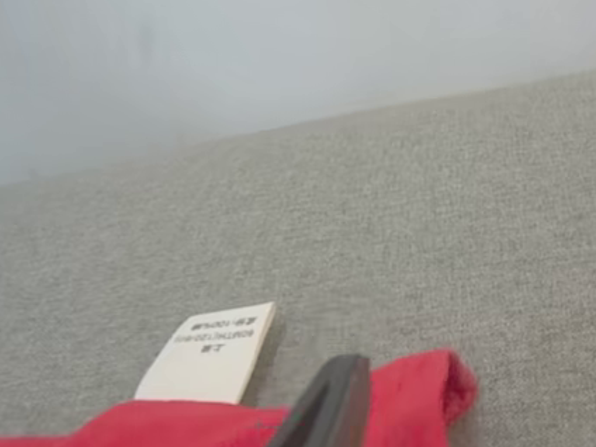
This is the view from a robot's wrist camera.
distance camera to pixel [28, 311] (m) = 0.25
distance from pixel [28, 311] to pixel [224, 408] (m) = 0.10
pixel [224, 408] range from camera (m) = 0.17
pixel [204, 295] distance to camera (m) = 0.22
pixel [198, 92] observed depth (m) = 0.48
less depth (pixel [264, 7] vs pixel [73, 302]) = pixel [73, 302]
point-to-point distance pixel [204, 295]–pixel [28, 439] (m) = 0.06
